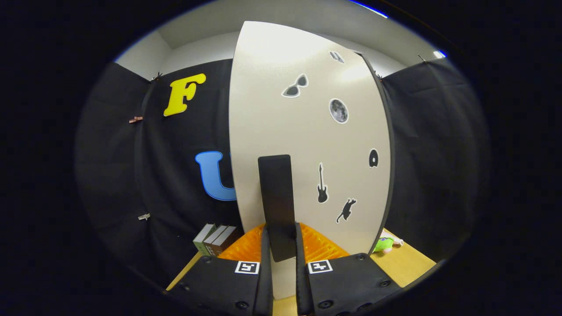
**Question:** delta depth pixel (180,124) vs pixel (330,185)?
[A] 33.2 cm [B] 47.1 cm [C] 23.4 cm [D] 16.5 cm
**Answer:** [B]

